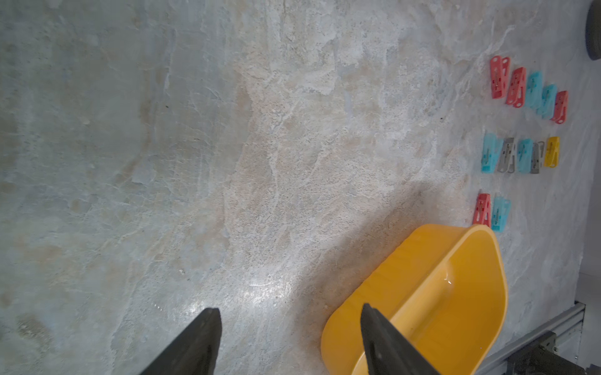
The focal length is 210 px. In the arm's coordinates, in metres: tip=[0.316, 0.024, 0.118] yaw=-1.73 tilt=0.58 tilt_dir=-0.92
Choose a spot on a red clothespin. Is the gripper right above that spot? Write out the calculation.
Red clothespin: pixel (499, 63)
Going straight down, the gripper lands at: (245, 245)
Error right in the image ≈ 0.379 m
Error up in the image ≈ 0.221 m
Image right, in the arm's axes = (cos(yaw), sin(yaw)) = (cos(-1.73), sin(-1.73)) = (-0.159, -0.987)
Image up, in the arm's axes = (-sin(yaw), cos(yaw)) = (0.987, -0.159)
Move = error right · image right + error up · image up = 0.379 · (-0.159, -0.987) + 0.221 · (0.987, -0.159) = (0.158, -0.409) m
Target = tip + move = (0.316, 0.024) + (0.158, -0.409) = (0.474, -0.385) m
Length of the move = √(0.158² + (-0.409)²) = 0.438 m
Lined up (within 0.02 m)? 0.438 ≥ 0.02, so no
